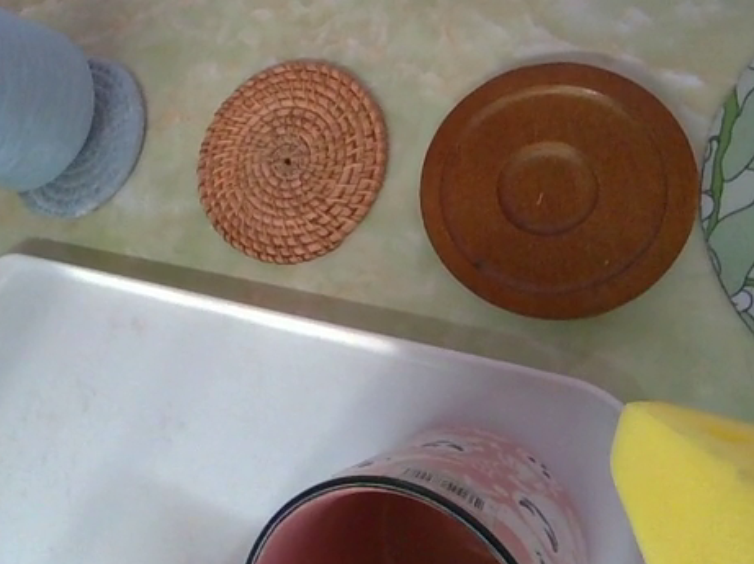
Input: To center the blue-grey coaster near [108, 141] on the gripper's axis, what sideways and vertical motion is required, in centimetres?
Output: 10.9 cm left, then 6.3 cm down
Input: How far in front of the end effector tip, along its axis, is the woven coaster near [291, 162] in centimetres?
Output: 23.7 cm
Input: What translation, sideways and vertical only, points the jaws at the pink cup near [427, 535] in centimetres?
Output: 5.7 cm right, then 16.7 cm down
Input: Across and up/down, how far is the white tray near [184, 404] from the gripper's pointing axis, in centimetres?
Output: 5.4 cm left, then 16.9 cm down
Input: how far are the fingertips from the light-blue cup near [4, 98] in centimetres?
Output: 27.5 cm
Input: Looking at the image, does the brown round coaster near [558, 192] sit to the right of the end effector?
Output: yep
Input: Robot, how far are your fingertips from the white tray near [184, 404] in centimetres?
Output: 25.7 cm
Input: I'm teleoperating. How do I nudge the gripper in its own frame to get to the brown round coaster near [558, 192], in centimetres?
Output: 11.4 cm right, then 4.1 cm down, then 17.5 cm forward
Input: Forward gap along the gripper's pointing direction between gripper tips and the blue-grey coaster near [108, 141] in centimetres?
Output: 29.6 cm
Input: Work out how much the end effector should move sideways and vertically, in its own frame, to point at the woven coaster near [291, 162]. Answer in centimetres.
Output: 0.2 cm right, then 5.3 cm down
